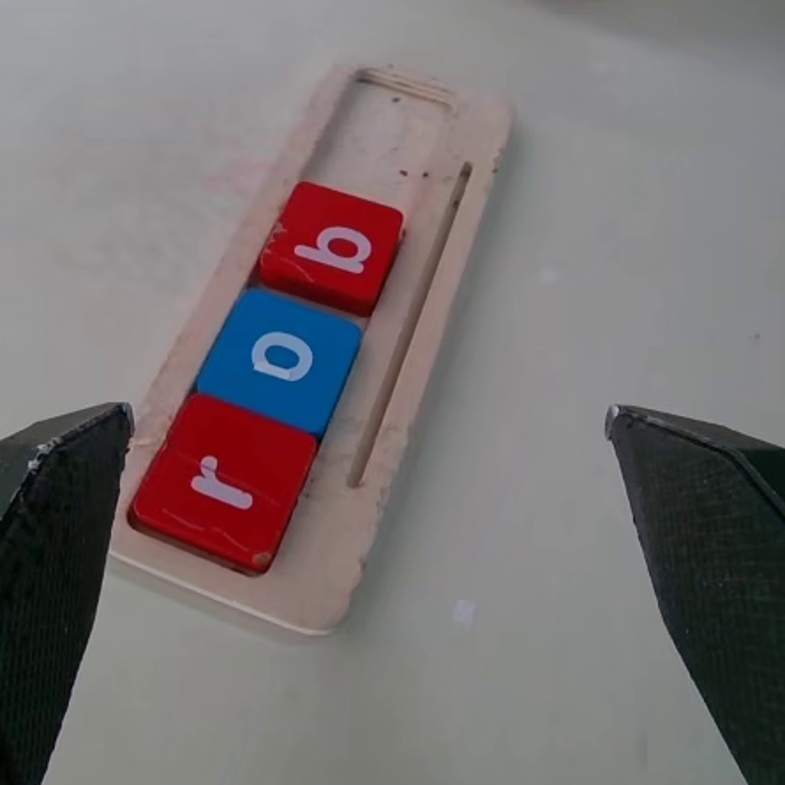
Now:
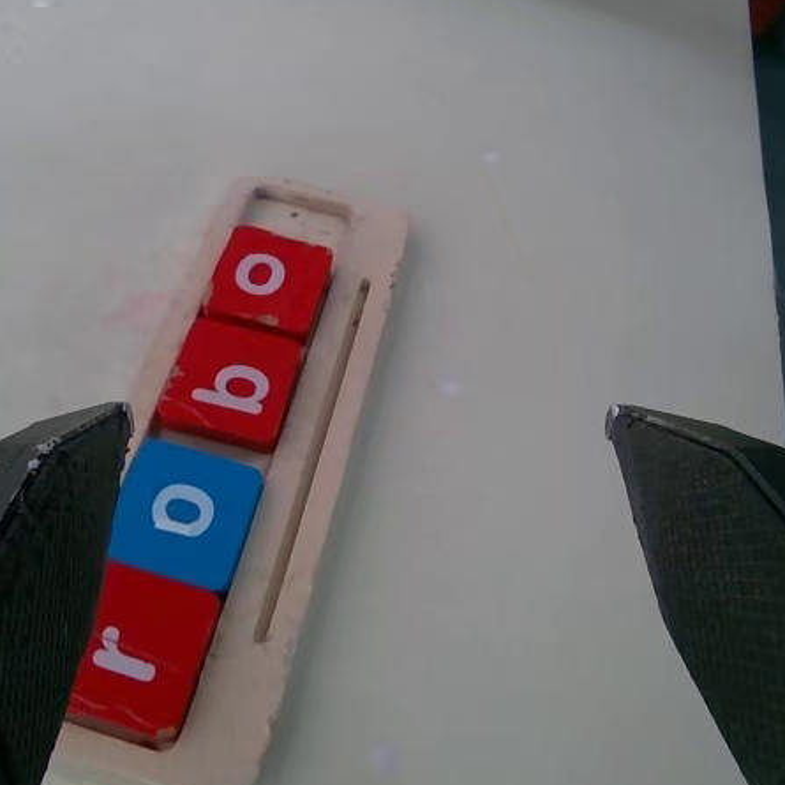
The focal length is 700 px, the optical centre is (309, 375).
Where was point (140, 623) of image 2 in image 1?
[238, 455]
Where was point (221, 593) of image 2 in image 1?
[317, 436]
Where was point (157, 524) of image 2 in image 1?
[257, 367]
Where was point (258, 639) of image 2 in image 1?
[351, 484]
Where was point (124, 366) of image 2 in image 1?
[222, 226]
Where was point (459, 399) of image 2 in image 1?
[557, 284]
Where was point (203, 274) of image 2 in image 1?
[304, 145]
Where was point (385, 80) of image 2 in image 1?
out of view
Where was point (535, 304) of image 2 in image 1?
[638, 202]
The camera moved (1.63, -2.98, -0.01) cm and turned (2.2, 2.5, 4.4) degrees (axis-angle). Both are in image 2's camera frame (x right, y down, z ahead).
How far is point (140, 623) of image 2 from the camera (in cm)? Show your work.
Same point in image 1: (238, 455)
Lens distortion: small
With the camera's turn undone = (238, 455) rotated by (-2.2, -2.5, -4.4) degrees = (214, 489)
Parallax in y = 489 - 623 = -134 px
Pixels from centre = 489 - 375 = 114 px
Depth = (focal length × move down - pixels from centre × move ahead) / parallax = (700 × (-2.98) - 114 × (-0.01)) / (-134) = (-2086 - (-1.14)) / (-134) = -2084.86 / (-134) = 15.6 cm
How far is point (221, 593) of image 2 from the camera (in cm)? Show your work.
Same point in image 1: (317, 436)
Lens distortion: small
With the camera's turn undone = (317, 436) rotated by (-2.2, -2.5, -4.4) degrees = (292, 464)
Parallax in y = 464 - 593 = -129 px
Pixels from centre = 464 - 375 = 89 px
Depth = (focal length × move down - pixels from centre × move ahead) / parallax = (700 × (-2.98) - 89 × (-0.01)) / (-129) = (-2086 - (-0.89)) / (-129) = -2085.11 / (-129) = 16.2 cm
